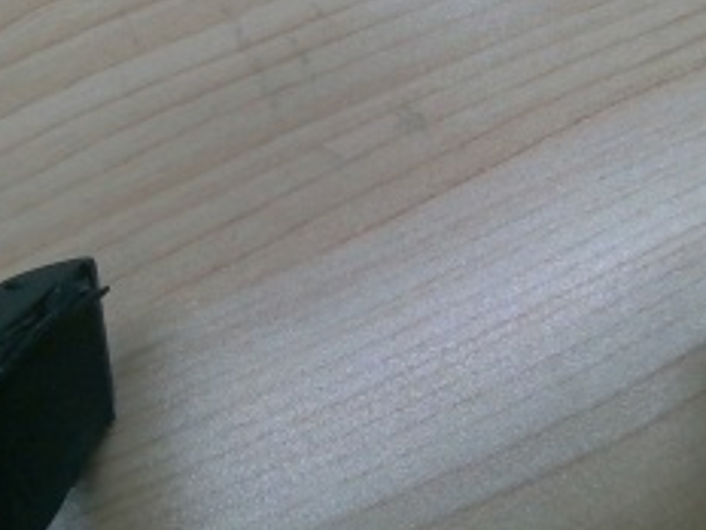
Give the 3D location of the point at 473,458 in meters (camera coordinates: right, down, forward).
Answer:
(0.017, 0.027, 0.095)

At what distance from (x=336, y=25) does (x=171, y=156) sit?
42 millimetres

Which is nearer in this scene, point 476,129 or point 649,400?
point 649,400

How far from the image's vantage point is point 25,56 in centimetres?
12.8

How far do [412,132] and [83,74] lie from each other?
0.210 feet

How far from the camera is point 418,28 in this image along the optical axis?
0.421 ft

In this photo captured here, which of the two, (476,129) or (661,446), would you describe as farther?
(476,129)

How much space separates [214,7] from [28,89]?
0.039 meters

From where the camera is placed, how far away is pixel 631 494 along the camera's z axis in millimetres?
92

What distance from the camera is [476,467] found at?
94mm

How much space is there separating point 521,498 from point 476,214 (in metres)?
0.045

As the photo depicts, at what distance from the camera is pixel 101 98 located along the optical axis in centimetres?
12.3

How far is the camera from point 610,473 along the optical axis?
93 mm

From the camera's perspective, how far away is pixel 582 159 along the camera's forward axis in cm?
11.5

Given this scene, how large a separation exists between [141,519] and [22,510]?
0.088ft

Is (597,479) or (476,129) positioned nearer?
(597,479)

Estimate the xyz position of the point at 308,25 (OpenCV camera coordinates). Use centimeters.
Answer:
(-0.9, -4.7, 12.9)

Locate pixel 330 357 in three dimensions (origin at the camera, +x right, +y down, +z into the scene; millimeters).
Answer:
(-3, 14, 102)

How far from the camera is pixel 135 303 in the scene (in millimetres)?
106

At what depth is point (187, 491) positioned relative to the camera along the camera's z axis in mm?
94

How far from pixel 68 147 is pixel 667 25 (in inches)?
4.58
